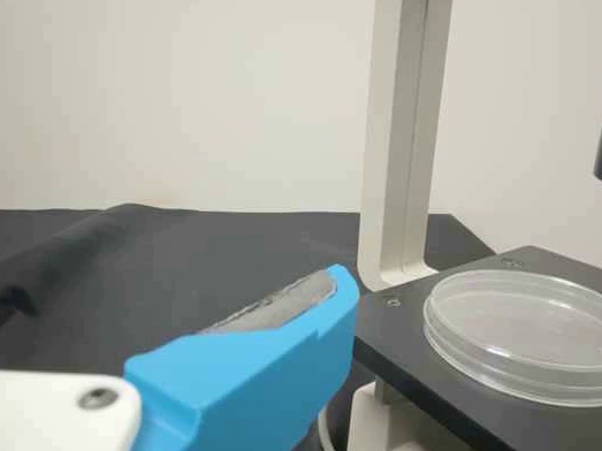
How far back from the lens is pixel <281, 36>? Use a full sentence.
Pixel <281, 36> lies at roughly 97.6 cm from the camera.

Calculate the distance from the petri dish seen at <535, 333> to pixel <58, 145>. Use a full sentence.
Measured point to point, the petri dish seen at <535, 333> and pixel <58, 145> are 106.1 cm apart.

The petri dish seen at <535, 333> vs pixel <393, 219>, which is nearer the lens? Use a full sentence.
The petri dish seen at <535, 333> and pixel <393, 219> differ in depth, and the closer of them is the petri dish seen at <535, 333>.

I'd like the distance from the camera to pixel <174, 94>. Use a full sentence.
Measured from the camera, pixel <174, 94> is 101.9 cm away.

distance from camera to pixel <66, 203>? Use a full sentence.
Measured from the camera, pixel <66, 203> is 111.0 cm away.

